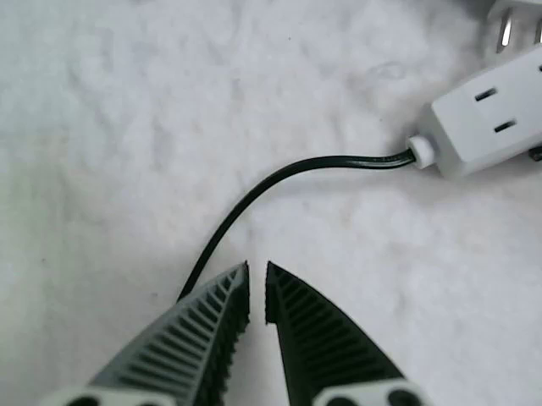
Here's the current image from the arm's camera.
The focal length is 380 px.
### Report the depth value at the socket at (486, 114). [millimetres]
The depth is 127 millimetres.

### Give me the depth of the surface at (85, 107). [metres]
Around 0.164 metres.

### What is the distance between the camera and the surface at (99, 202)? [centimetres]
Close to 15.5 centimetres.

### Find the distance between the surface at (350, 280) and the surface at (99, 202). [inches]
~4.1 inches

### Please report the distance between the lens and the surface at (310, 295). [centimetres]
That's 11.0 centimetres.

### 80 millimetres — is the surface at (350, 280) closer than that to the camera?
no

